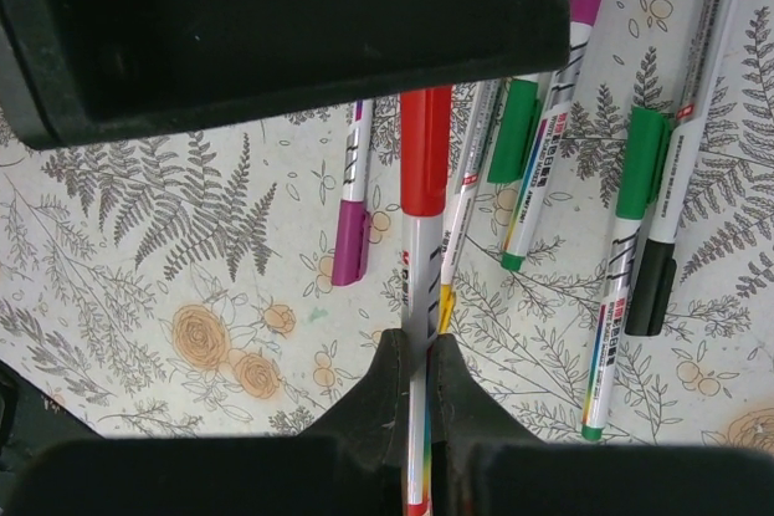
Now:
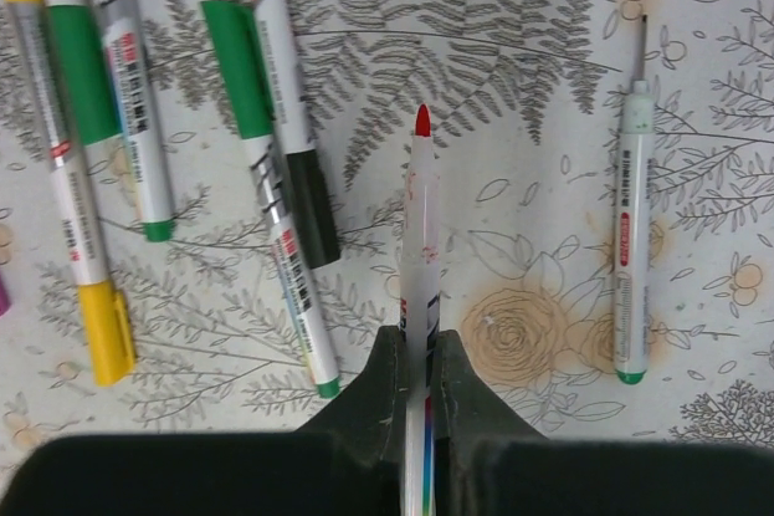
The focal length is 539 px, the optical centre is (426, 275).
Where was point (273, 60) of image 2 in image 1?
[676, 167]
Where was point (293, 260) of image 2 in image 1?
[616, 323]
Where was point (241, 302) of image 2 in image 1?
[546, 337]
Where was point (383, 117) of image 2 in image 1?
[740, 234]
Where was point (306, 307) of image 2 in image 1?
[608, 363]
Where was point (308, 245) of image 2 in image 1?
[634, 315]
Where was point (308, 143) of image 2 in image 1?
[673, 237]
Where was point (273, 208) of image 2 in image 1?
[620, 277]
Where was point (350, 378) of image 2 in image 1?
[610, 430]
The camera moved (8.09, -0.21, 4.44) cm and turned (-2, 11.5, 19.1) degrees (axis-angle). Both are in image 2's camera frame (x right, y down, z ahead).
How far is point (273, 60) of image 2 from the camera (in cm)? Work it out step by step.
In image 1: (676, 167)
Lens distortion: small
With the camera's turn undone = (676, 167) rotated by (2, -11.5, -19.1) degrees = (510, 100)
Shift in x = 510 - 273 = 237 px
Pixels from centre = 510 - 426 = 84 px
Depth = (focal length * move right - pixels from centre * move ahead) / shift = (539 * 8.09 - 84 * 4.44) / 237 = (4360.51 - 372.96) / 237 = 3987.55 / 237 = 16.8 cm
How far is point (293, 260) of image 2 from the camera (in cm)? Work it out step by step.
In image 1: (616, 323)
Lens distortion: small
With the camera's turn undone = (616, 323) rotated by (2, -11.5, -19.1) degrees = (505, 258)
Shift in x = 505 - 293 = 212 px
Pixels from centre = 505 - 426 = 79 px
Depth = (focal length * move right - pixels from centre * move ahead) / shift = (539 * 8.09 - 79 * 4.44) / 212 = (4360.51 - 350.76) / 212 = 4009.75 / 212 = 18.9 cm
